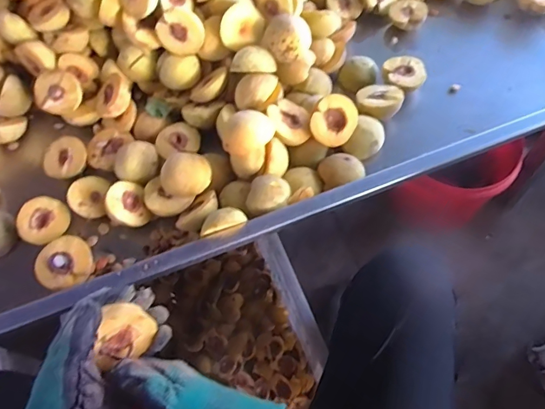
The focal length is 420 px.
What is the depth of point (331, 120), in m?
0.583
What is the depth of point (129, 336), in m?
0.407
